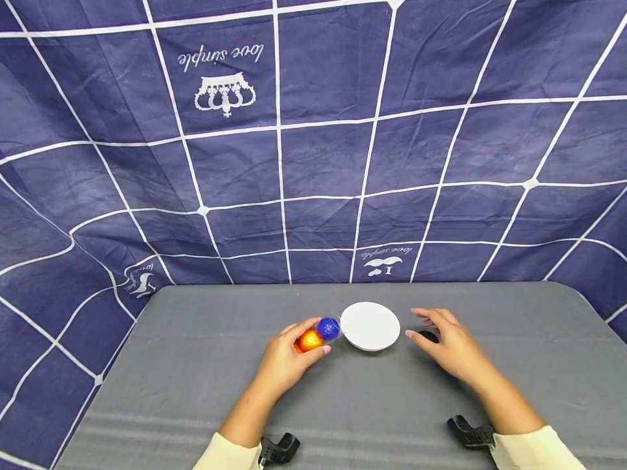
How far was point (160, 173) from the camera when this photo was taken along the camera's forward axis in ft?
1.585

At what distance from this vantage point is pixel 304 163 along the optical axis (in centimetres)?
52.3

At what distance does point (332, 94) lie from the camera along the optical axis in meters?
0.444

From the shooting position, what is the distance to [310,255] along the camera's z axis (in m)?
0.695

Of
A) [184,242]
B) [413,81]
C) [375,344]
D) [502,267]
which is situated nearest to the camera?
[413,81]

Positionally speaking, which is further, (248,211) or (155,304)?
(155,304)

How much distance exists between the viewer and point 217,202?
0.552 m

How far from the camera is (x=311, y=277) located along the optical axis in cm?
75.6

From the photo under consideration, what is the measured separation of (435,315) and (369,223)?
22.1cm

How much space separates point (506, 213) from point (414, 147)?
9.92 inches

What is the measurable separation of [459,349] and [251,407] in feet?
1.049

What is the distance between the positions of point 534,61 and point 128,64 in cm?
56.7

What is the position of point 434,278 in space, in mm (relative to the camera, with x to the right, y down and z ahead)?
(302, 123, 779)

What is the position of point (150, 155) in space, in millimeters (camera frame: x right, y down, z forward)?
(-258, -140, 457)

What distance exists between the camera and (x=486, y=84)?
0.470 m

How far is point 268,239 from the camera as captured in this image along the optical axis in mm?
650

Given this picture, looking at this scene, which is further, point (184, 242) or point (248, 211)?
point (184, 242)

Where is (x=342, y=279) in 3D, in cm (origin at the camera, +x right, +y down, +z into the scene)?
(7.1, 12.3, 75.9)

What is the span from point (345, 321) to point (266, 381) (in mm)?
214

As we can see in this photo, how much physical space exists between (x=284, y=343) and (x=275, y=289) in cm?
28.3

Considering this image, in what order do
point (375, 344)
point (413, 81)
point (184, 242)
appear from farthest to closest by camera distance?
point (184, 242) → point (375, 344) → point (413, 81)

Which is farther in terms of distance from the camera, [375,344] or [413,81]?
[375,344]

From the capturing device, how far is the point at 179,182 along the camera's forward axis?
1.645ft
